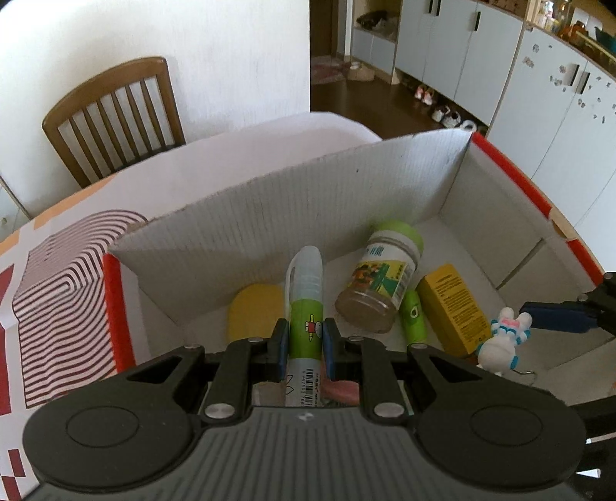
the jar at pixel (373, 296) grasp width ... 4.0cm
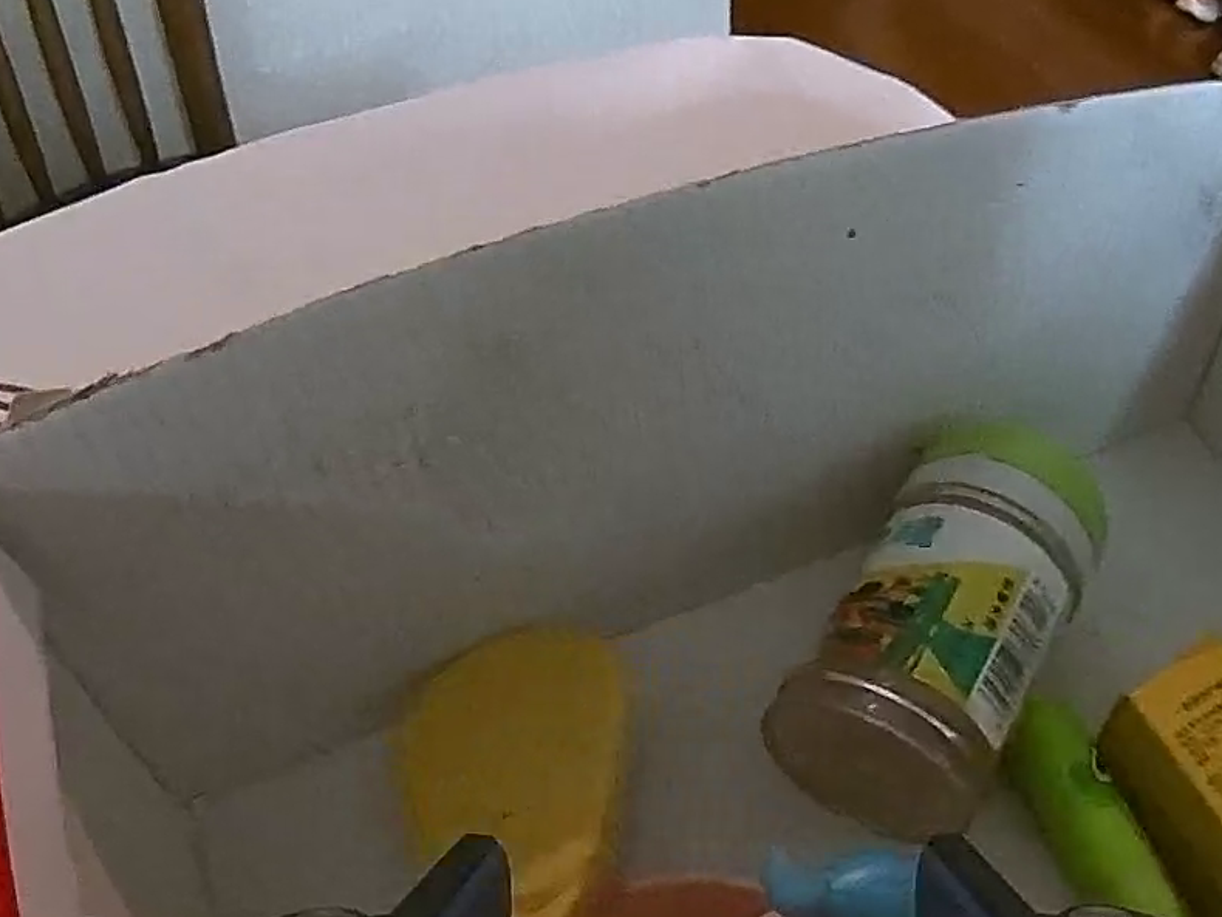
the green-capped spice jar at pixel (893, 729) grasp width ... 3.9cm
